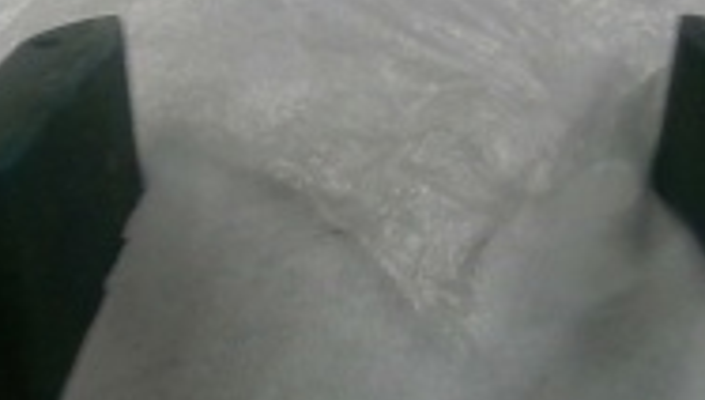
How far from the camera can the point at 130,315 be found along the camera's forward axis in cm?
9.5

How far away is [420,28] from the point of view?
0.348 feet

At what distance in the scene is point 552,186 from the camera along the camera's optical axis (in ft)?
0.327

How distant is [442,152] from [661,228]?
2.8cm

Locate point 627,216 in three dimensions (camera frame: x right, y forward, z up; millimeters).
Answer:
(33, 99, -2)

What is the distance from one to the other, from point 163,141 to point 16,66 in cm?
2.3

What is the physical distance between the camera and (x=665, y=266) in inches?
3.83

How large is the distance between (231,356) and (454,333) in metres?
0.025

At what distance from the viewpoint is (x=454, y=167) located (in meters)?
0.100

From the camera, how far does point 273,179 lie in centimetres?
9.9

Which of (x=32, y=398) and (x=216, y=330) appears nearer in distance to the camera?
(x=32, y=398)

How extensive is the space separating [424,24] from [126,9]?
39 mm

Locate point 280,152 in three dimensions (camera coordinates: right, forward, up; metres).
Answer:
(-0.009, 0.100, 0.006)

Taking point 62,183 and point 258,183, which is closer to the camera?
point 62,183

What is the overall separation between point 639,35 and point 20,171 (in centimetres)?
7.8

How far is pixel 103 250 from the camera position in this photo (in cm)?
8.5

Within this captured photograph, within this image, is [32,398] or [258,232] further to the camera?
[258,232]

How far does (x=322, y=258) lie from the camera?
9.7cm

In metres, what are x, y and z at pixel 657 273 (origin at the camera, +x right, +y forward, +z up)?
(0.036, 0.097, -0.009)

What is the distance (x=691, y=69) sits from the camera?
0.086 m
